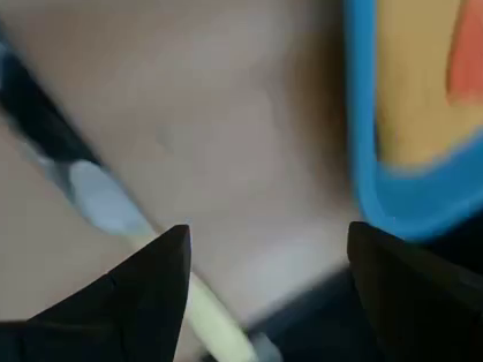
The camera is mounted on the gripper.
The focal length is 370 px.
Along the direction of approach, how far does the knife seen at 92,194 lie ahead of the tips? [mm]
roughly 45 millimeters
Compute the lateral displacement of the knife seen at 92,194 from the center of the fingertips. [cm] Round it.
7 centimeters left
